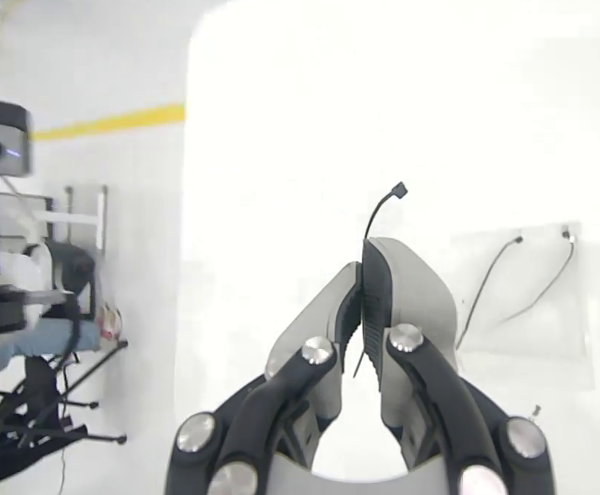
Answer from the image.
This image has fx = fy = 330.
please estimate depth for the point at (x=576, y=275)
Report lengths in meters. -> 0.180 m.
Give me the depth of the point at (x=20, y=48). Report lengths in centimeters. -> That's 413.9 cm.
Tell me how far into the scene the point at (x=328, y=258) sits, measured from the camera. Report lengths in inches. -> I'd estimate 12.9 in.
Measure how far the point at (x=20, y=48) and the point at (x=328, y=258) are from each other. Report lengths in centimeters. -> That's roughly 521.4 cm.
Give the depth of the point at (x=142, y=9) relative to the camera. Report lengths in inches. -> Maybe 87.7 in.
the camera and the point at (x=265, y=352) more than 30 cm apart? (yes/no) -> yes
